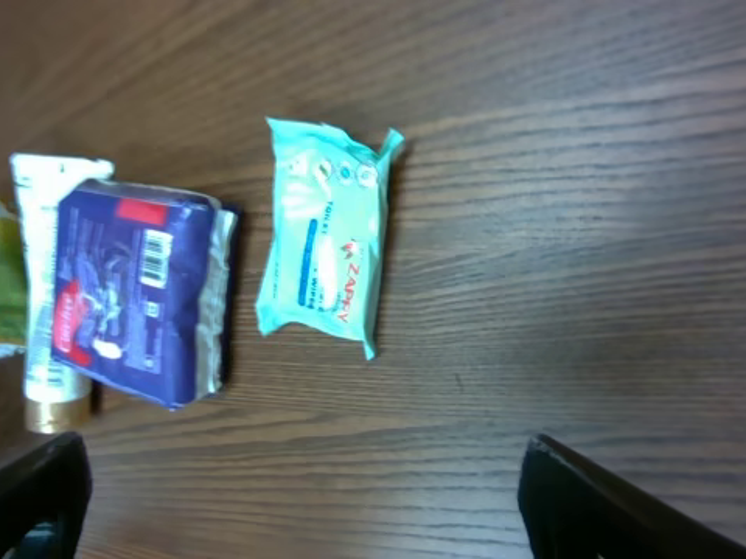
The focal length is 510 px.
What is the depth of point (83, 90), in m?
0.40
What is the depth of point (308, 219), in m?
0.28
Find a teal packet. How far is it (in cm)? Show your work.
Position in the image: (322, 280)
Edges: (318, 328), (336, 127)
Size in the image = √((336 - 318)² + (328 - 127)²) = 202 px
True size ≈ 11.2 cm
Depth = focal length · true size / size in the image = 510 · 11.2 / 202 = 28.3 cm
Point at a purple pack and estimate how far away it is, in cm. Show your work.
Position in the image: (145, 235)
Edges: (130, 393), (150, 187)
Size in the image = √((150 - 130)² + (393 - 187)²) = 207 px
True size ≈ 13.0 cm
Depth = focal length · true size / size in the image = 510 · 13.0 / 207 = 32.0 cm
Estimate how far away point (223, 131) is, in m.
0.34
